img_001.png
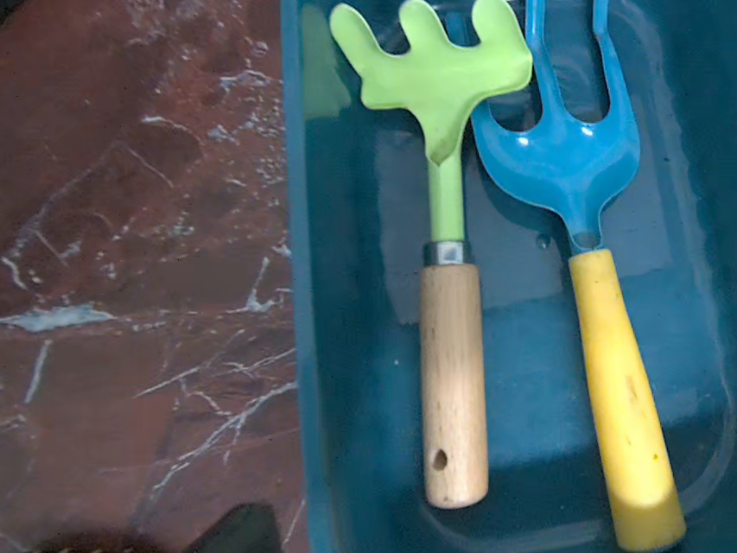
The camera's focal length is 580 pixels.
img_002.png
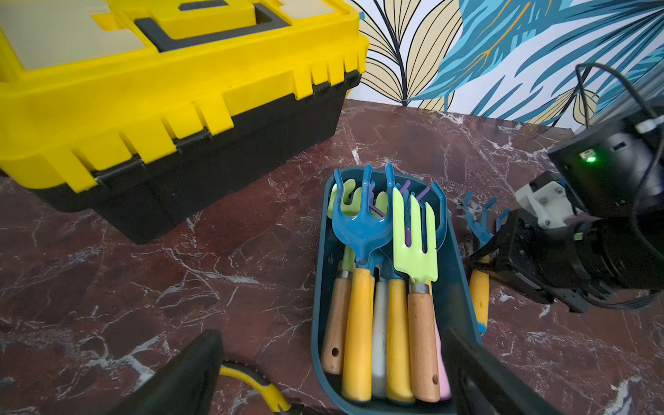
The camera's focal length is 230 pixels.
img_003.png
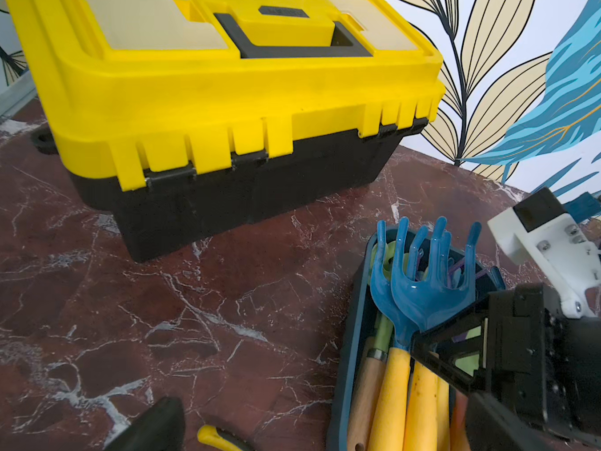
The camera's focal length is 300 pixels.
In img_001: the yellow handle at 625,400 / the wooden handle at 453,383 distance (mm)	62
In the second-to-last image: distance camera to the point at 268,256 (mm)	294
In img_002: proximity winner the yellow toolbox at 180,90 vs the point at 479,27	yellow toolbox at 180,90
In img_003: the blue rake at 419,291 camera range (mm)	255
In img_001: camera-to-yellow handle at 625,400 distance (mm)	197
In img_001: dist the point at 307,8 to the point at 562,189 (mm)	110
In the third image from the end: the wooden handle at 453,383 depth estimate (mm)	214
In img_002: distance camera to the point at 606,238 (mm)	190
